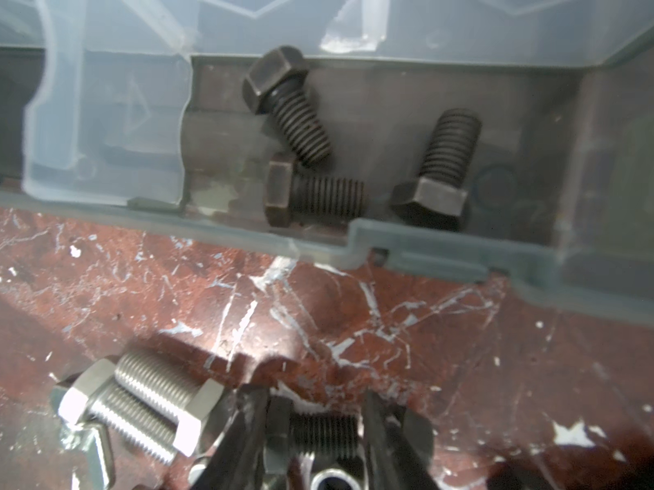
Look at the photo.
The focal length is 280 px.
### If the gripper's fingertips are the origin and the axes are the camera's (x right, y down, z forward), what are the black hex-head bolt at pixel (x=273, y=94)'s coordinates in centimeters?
[-1.1, -9.7, -0.4]

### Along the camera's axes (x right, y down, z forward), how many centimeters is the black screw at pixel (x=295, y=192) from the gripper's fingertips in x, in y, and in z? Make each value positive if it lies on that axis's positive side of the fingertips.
[-0.4, -6.7, -0.4]

